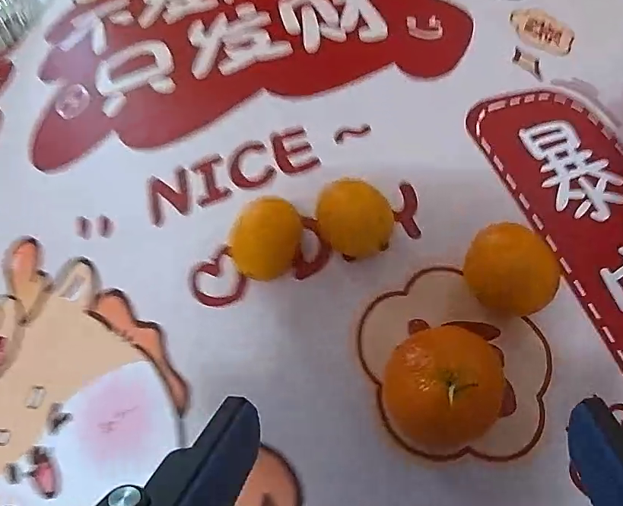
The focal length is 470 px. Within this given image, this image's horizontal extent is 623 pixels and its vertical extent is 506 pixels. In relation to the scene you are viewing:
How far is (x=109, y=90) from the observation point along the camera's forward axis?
29.0 centimetres

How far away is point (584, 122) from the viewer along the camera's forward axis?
0.246 metres

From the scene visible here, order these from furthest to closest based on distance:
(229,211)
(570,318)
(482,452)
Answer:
(229,211) → (570,318) → (482,452)

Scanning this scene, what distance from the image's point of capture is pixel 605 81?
264 mm

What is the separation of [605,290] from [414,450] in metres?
0.121

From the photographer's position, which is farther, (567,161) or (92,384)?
(567,161)

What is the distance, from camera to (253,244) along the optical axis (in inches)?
7.59

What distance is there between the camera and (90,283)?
218 millimetres

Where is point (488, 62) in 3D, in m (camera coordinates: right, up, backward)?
(0.111, 0.128, -0.274)

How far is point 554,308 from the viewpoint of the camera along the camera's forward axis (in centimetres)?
19.1

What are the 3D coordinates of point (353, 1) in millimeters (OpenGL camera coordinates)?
(23, 190, -316)

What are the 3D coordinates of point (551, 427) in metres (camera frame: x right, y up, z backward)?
(0.097, -0.073, -0.166)

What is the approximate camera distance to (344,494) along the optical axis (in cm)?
16.4

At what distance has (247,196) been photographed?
23.3 cm

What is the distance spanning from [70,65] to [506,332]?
357mm

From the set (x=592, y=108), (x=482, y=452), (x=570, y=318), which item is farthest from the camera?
(x=592, y=108)

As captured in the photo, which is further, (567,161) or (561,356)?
(567,161)

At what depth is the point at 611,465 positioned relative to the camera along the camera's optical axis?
7.2 cm

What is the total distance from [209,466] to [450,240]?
160mm

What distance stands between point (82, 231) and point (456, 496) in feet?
0.731

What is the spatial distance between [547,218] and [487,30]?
16.5cm

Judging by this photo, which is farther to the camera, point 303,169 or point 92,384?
point 303,169

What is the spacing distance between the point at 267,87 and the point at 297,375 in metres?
0.174
